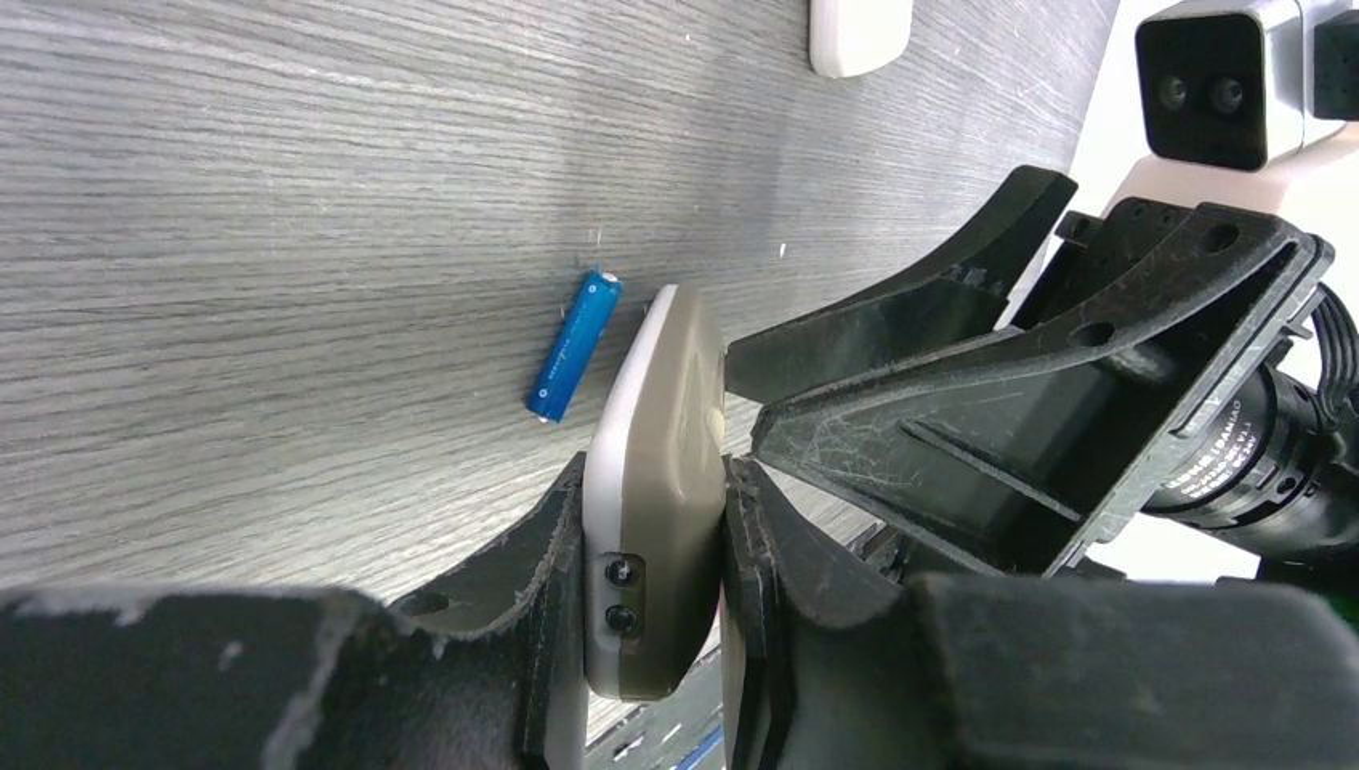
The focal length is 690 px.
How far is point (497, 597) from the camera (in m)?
0.075
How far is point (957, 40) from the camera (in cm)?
34.7
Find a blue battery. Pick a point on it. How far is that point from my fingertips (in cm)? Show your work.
Where the fingertips would meet: at (665, 471), depth ≈ 14.9 cm
Blue battery: at (587, 320), depth ≈ 18.7 cm
Forward = object depth − fingertip depth = 18.7 − 14.9 = 3.8 cm
Right of the fingertips ≈ -2.2 cm
Down from the fingertips ≈ -3.6 cm
Straight-line distance = √(forward² + right² + down²) = √(3.8² + (-2.2)² + (-3.6)²) = 5.7 cm
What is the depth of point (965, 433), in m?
0.170
